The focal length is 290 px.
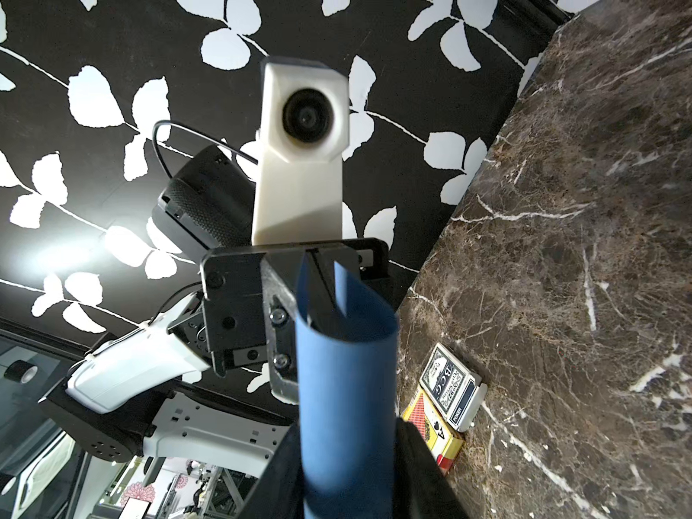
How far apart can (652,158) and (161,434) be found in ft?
1.978

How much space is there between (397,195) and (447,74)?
23.2 centimetres

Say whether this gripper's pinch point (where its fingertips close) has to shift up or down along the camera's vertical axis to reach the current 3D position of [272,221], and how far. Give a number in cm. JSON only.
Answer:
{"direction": "up", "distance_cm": 6.9}

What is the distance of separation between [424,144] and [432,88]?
0.097 m

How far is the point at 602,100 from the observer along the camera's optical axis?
0.362 m

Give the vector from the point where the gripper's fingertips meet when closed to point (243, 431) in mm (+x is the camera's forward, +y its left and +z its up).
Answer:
(297, 141, -165)

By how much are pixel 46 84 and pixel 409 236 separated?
74.6cm

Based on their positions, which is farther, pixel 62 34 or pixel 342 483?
pixel 62 34

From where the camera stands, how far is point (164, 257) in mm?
647

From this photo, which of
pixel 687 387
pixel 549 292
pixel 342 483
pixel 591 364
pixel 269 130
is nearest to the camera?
pixel 342 483

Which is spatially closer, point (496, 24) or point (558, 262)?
point (558, 262)

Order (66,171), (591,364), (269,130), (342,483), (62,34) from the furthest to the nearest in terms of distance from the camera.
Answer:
(66,171), (62,34), (591,364), (269,130), (342,483)

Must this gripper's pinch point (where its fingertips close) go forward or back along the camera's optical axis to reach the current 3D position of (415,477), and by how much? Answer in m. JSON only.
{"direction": "back", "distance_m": 0.028}

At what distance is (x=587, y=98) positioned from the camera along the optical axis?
0.386 m

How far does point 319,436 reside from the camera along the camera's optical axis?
6.9 centimetres

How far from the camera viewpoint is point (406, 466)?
0.230 ft

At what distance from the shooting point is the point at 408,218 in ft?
2.150

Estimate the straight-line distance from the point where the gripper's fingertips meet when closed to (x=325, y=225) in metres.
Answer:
0.084

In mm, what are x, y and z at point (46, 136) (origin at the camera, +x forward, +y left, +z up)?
(563, 572, 219)

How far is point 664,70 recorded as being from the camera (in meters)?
0.304

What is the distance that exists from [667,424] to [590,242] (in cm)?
16.5

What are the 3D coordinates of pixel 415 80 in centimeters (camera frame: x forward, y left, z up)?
(57.5, -13.6, 32.6)

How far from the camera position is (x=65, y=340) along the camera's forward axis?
2.254 ft

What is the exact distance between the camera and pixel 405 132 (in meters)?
0.602

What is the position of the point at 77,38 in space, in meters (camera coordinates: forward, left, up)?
(0.522, 0.471, 0.362)

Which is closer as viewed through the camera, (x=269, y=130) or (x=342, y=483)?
(x=342, y=483)

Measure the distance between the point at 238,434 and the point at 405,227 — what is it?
1.597ft
